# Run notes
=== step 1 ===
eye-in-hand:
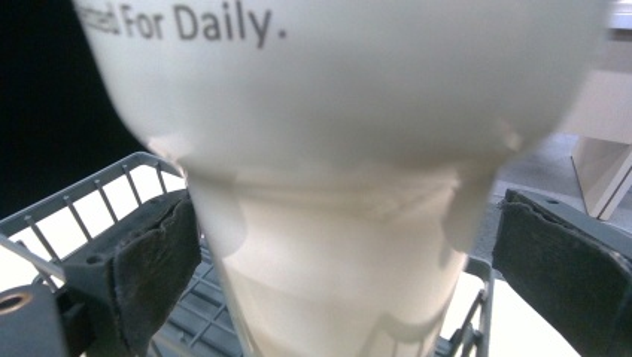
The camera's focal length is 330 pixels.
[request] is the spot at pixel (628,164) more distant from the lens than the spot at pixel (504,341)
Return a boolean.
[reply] True
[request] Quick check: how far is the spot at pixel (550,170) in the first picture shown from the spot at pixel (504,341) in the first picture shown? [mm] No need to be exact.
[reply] Approx. 1722 mm
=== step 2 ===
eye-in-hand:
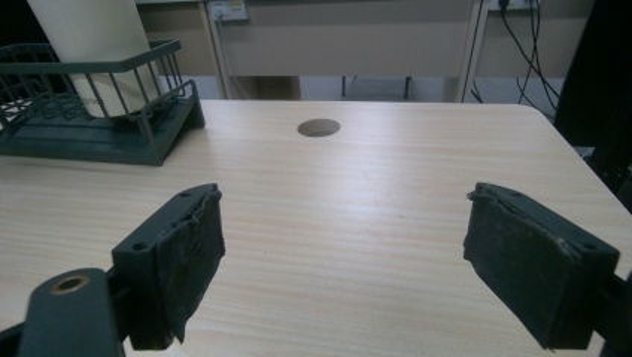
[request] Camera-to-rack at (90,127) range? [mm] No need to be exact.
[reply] Approx. 366 mm
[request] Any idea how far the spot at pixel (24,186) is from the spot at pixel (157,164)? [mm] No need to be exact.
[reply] Approx. 126 mm
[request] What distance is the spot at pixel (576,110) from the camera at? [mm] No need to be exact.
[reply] Approx. 1142 mm
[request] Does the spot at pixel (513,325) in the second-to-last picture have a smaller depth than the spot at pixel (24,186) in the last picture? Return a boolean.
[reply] True
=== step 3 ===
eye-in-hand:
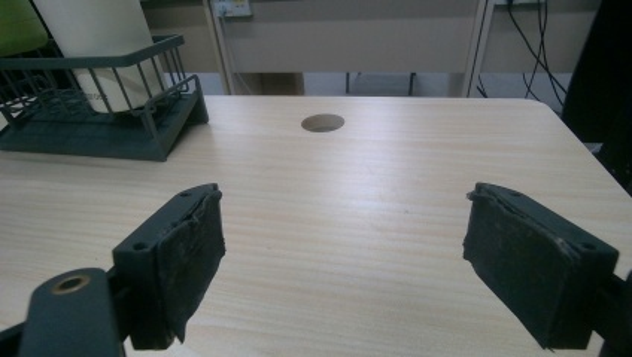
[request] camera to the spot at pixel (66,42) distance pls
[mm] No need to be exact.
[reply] Approx. 286 mm
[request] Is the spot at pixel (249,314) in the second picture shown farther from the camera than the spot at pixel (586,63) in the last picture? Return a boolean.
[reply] False
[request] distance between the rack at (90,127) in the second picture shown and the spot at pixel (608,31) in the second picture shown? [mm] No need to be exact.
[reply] Approx. 1381 mm
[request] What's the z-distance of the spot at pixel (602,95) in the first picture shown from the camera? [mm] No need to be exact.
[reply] Approx. 1063 mm
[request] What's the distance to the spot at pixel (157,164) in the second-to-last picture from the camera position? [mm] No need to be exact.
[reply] Approx. 328 mm
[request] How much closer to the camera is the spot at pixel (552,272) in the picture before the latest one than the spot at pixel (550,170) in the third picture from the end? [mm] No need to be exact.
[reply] 1522 mm
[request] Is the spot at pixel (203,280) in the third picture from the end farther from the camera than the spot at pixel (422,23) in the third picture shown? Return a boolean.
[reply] False
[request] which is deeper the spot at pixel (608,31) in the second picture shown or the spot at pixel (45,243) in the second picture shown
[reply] The spot at pixel (608,31) in the second picture shown
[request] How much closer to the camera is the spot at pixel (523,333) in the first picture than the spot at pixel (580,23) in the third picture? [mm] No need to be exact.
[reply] 997 mm
